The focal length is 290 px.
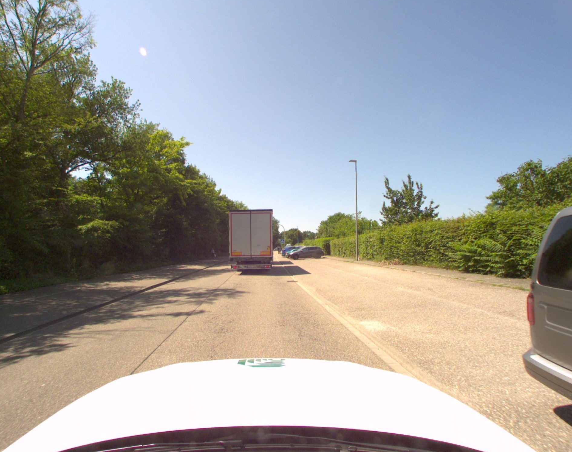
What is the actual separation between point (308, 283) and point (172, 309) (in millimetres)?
6848

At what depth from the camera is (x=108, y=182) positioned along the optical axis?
18896 millimetres

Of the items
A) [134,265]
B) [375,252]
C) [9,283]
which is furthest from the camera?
[375,252]

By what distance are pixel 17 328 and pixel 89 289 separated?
5635mm

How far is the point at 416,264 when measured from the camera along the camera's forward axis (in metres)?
17.5

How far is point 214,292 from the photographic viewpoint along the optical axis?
9864 mm

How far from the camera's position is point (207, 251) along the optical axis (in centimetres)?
5056

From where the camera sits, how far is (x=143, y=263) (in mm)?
23357

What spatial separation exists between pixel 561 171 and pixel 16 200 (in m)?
19.6

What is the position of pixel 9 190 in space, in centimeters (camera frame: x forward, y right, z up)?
(1034, -1057, 135)

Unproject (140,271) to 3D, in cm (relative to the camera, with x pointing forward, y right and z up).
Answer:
(1956, -1023, -312)

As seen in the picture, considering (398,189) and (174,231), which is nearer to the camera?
(398,189)

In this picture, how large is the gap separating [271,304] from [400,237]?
13.7 meters

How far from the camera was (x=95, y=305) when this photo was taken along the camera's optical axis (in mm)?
8018

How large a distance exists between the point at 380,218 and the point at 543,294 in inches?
929

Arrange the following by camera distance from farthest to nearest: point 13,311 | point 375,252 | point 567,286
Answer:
point 375,252 → point 13,311 → point 567,286

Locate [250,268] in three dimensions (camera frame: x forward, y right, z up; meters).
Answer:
(16.75, -2.14, -2.47)

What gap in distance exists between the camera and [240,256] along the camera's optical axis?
1650 cm

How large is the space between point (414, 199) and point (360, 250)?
6.02 meters

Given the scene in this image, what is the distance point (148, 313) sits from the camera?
6637mm

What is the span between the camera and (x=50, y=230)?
1313 centimetres

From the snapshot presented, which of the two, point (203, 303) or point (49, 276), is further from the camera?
point (49, 276)

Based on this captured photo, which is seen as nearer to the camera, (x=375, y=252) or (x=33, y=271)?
(x=33, y=271)
